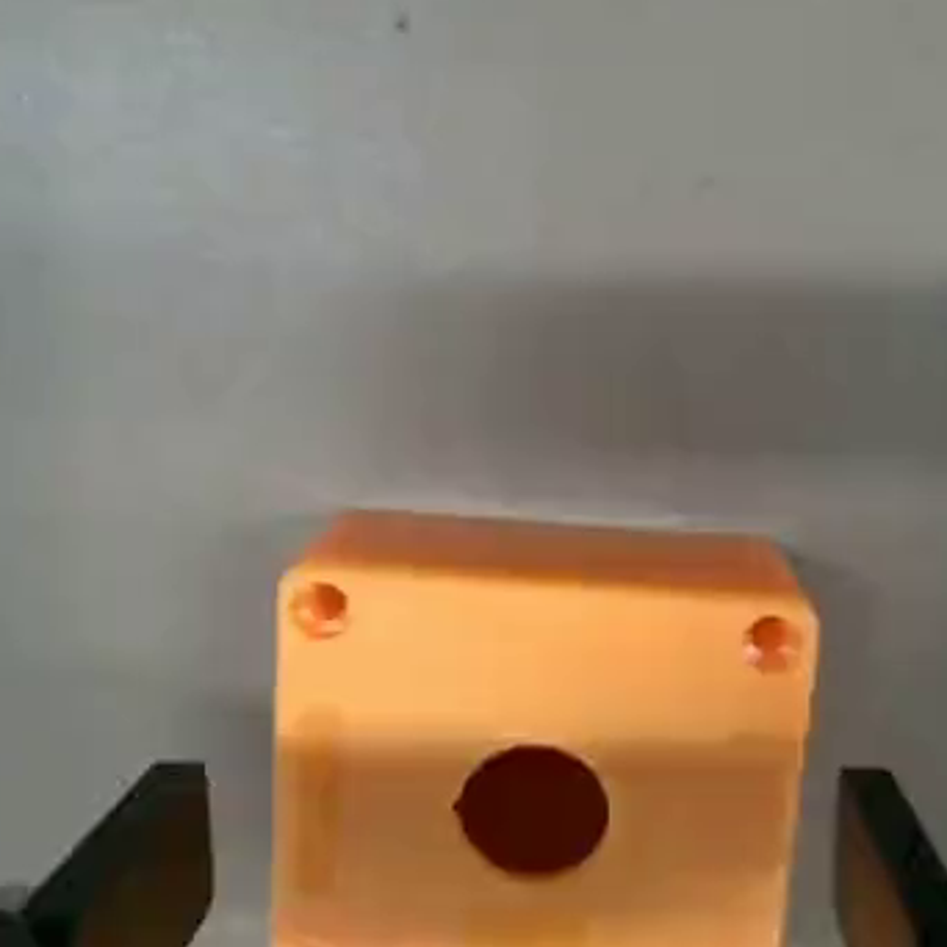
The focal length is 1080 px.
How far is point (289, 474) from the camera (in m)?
0.18
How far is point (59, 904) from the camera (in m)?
0.11
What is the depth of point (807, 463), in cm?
18.0
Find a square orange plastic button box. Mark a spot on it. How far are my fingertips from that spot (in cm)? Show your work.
Where the fingertips would meet: at (529, 784), depth ≈ 15.6 cm
Square orange plastic button box: at (541, 724), depth ≈ 15.4 cm
Ahead = object depth - fingertip depth = 15.4 - 15.6 = -0.2 cm
Right of the fingertips ≈ 0.2 cm
Down from the fingertips ≈ -0.9 cm
Total distance = √(ahead² + right² + down²) = √((-0.2)² + 0.2² + (-0.9)²) = 0.9 cm
